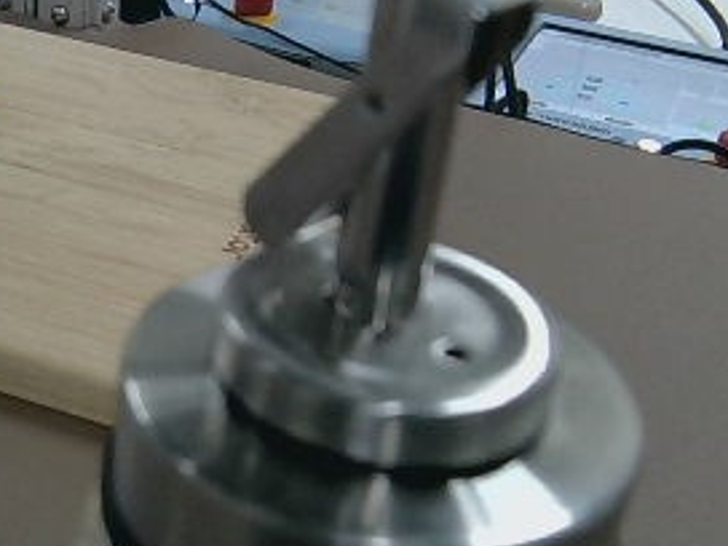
I want to know how far the point at (421, 509) is from the camera. Use inches.
Answer:
The point at (421, 509) sits about 4.2 inches away.
Need depth of the point at (681, 132) from the camera. Use inches.
Answer:
Roughly 31.6 inches.
i need the depth for the point at (4, 483)
Use inches.
Answer:
About 13.1 inches from the camera.
What's the camera depth reading for the point at (611, 84) (inches)?
Answer:
Roughly 34.0 inches from the viewpoint.
Please determine how far apart the point at (156, 76) and the point at (568, 236) are. Use inches.
Answer:
I'd say 7.5 inches.
More than 36 inches between the camera and the point at (568, 236)?
Answer:
No.
